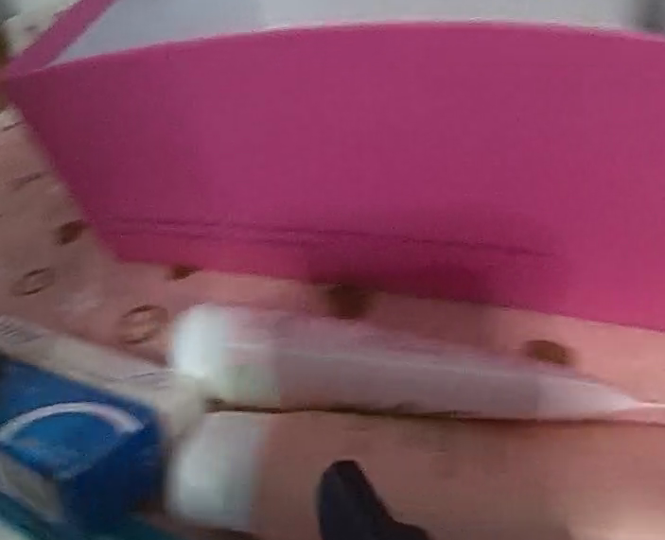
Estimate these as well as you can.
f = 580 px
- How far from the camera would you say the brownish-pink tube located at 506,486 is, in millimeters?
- approximately 126 mm
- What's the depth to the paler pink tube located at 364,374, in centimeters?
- approximately 16 cm
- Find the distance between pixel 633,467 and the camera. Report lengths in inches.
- approximately 5 in
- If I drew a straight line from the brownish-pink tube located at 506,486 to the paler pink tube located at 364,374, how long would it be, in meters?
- approximately 0.05 m
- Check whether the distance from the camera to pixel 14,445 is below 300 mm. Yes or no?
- yes
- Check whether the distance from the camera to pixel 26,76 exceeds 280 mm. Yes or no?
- no
